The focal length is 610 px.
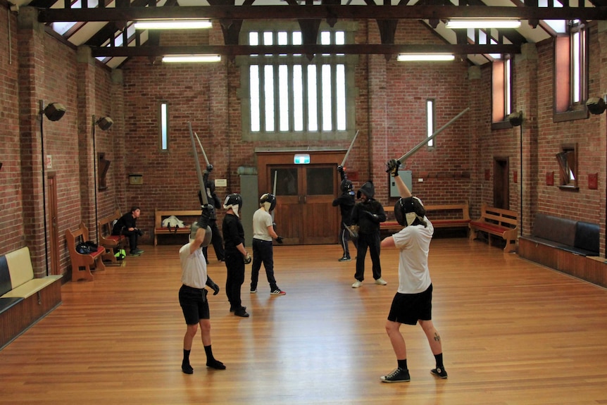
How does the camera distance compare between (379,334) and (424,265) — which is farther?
(379,334)

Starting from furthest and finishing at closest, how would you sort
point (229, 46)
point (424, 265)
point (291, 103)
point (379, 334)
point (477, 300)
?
point (291, 103) > point (229, 46) > point (477, 300) > point (379, 334) > point (424, 265)

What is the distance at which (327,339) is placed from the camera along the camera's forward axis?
22.6 feet

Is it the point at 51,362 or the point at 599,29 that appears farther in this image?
the point at 599,29

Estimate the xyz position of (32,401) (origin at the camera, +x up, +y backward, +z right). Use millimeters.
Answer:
(-1704, -5246, -2315)

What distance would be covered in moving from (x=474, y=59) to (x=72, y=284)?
10.1m

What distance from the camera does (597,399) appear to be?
16.6 feet

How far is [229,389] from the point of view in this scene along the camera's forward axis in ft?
17.7

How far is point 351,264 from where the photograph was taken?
11594 mm

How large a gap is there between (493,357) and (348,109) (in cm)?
934

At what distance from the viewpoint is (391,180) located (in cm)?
1463

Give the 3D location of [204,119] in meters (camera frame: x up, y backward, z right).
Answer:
(1.97, -14.55, -2.35)

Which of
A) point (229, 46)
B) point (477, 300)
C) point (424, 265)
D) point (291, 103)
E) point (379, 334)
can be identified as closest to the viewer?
point (424, 265)

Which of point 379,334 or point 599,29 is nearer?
point 379,334

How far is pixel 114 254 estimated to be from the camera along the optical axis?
481 inches

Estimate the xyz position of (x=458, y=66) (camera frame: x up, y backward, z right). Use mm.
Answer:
(3296, -14883, 3749)

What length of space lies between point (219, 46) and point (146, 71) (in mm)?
3620

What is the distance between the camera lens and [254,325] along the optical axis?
747 cm

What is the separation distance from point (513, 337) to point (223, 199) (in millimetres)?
8893

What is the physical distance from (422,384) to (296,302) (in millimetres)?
3384

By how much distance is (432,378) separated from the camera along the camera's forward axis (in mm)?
5590

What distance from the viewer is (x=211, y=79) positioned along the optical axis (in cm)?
1437

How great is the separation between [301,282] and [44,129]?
4.67 m
